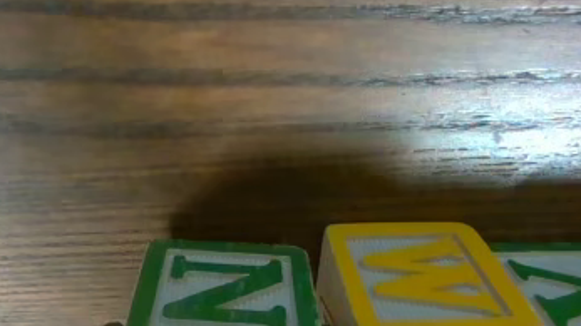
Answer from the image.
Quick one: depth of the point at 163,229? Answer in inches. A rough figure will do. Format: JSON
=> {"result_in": 4}
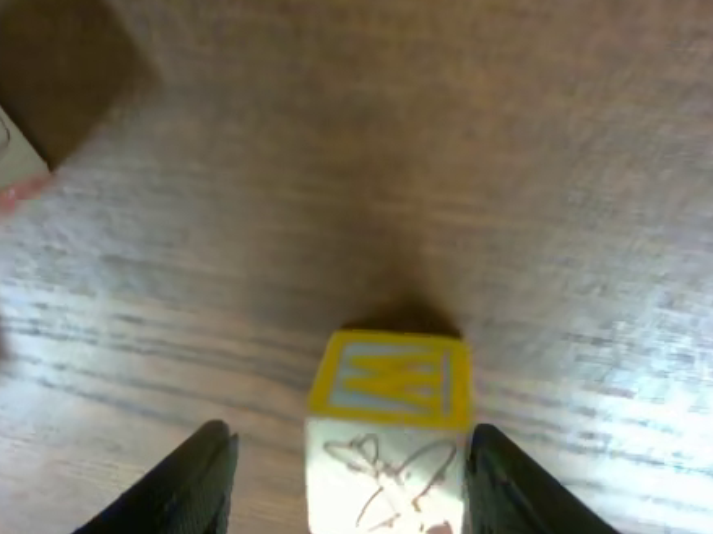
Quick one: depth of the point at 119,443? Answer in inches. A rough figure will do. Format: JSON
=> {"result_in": 6}
